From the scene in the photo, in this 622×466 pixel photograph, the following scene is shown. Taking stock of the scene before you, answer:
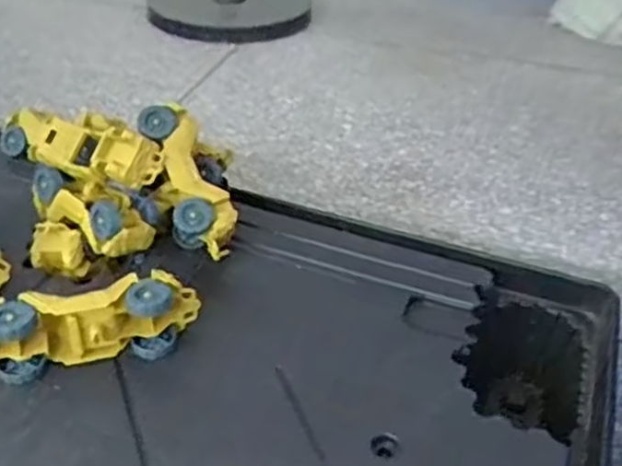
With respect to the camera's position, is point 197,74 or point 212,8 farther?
point 212,8

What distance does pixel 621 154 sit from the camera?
1136 millimetres

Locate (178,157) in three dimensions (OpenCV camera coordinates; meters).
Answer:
(-0.133, -0.075, 0.697)

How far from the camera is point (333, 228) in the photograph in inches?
29.43

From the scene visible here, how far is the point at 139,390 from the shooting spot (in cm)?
58.5

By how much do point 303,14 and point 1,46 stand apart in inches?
23.24

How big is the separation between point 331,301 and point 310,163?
40.2cm

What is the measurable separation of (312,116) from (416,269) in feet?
1.668

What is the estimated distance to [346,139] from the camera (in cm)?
108.5

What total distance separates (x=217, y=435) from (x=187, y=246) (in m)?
0.239

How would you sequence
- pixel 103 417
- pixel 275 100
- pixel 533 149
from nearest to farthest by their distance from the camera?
1. pixel 103 417
2. pixel 533 149
3. pixel 275 100

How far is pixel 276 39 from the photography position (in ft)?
4.178

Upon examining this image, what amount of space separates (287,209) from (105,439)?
1.083 feet

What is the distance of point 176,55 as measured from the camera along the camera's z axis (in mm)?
1290

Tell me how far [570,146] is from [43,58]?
96.8 centimetres

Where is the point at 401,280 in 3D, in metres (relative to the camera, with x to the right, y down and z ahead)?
(0.091, 0.048, 0.698)

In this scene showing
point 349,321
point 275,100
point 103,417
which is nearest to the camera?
point 103,417

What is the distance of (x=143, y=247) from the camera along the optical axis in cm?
69.6

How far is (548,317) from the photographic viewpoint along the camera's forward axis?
725 millimetres

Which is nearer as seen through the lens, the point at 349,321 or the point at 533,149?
the point at 349,321

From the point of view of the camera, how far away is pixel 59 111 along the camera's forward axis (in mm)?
1217

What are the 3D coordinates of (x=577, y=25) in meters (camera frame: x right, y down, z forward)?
(0.486, -0.379, 1.263)
